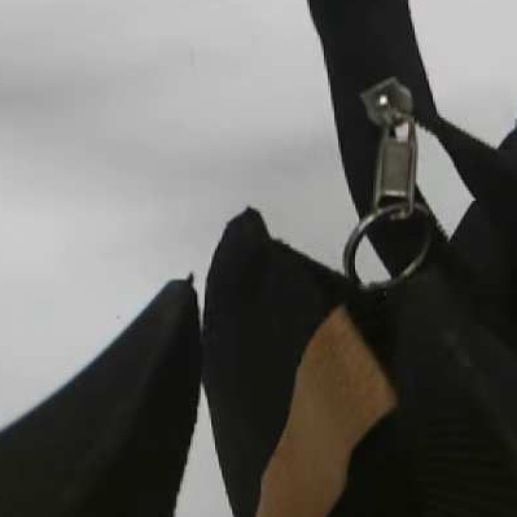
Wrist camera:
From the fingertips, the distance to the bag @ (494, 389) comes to 2 in.
